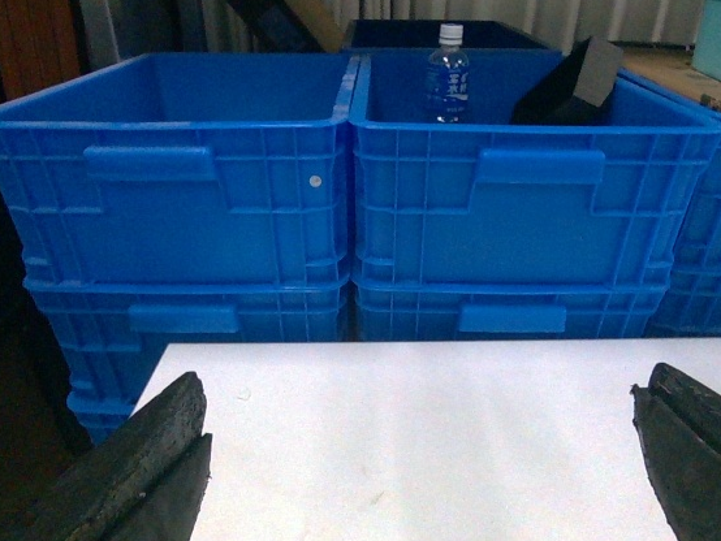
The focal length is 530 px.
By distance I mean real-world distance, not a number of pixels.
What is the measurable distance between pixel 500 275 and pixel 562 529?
0.756 feet

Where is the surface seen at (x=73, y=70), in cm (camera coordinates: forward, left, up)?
(76.8, 40.9, 28.6)

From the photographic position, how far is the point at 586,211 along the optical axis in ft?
1.513

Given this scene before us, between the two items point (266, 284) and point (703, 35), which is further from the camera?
point (703, 35)

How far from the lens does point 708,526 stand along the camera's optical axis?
0.259 feet

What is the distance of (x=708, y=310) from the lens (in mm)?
551

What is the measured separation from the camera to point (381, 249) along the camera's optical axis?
49.0 centimetres

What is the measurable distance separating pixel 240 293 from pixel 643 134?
37.7cm

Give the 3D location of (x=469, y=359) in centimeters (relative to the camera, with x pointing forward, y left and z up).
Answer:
(48.9, -10.2, -8.3)

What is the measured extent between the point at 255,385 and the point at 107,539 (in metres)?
0.399

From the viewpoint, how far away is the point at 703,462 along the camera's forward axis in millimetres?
78

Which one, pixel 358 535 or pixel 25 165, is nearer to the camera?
pixel 358 535

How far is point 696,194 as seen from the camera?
0.500 m

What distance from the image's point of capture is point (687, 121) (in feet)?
1.525

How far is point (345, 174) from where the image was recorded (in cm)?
47.1

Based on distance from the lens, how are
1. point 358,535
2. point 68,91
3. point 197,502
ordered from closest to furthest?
point 197,502 → point 358,535 → point 68,91

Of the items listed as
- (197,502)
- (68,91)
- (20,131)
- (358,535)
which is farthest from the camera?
(68,91)

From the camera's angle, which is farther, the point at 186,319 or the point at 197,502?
the point at 186,319

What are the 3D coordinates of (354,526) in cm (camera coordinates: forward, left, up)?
(34.7, 0.4, -16.9)

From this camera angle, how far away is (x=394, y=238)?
47.9 cm

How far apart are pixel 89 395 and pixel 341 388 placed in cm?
30.2

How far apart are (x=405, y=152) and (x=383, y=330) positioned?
0.189m

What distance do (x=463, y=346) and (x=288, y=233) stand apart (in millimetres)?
198
